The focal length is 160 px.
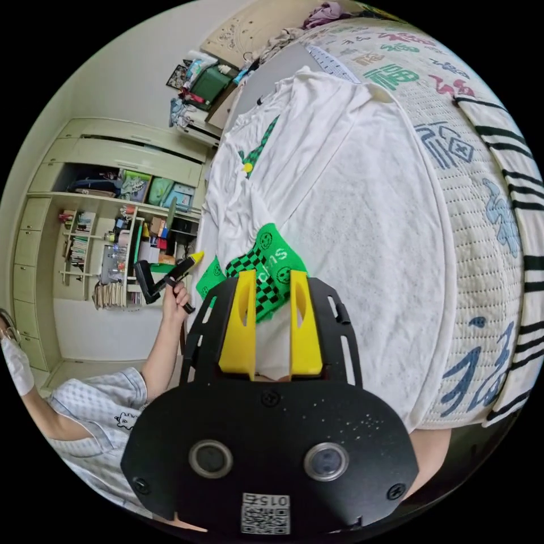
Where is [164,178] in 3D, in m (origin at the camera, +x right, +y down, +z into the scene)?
(-1.538, -1.366, 1.689)

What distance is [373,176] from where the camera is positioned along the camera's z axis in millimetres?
134

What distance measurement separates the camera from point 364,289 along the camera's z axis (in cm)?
13.9

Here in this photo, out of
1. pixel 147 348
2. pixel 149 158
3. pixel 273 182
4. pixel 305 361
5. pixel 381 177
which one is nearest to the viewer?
pixel 305 361

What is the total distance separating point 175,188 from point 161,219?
500 millimetres

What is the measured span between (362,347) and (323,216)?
151 mm

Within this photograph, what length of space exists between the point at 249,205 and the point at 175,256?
2496mm

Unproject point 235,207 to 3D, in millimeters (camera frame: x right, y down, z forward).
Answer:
(-82, -147, 322)

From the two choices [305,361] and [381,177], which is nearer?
[305,361]

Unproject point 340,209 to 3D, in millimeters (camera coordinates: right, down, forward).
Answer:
(75, -74, 162)

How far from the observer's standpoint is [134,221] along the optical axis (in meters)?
1.482

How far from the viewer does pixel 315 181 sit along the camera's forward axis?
18.6 cm

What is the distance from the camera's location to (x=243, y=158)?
33.7cm

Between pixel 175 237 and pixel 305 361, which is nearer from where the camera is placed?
pixel 305 361

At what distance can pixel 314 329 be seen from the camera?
75mm

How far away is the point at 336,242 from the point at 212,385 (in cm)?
16.6

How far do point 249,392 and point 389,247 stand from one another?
6.17 inches

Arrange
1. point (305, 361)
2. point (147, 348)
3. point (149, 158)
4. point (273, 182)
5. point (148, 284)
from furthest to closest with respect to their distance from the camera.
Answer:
point (147, 348) > point (149, 158) > point (148, 284) > point (273, 182) > point (305, 361)

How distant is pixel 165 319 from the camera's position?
0.357 meters

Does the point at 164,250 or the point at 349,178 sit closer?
the point at 349,178

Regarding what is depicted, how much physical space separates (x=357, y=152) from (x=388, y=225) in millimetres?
104

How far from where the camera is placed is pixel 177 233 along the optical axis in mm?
1751

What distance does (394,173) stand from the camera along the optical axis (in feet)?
0.387
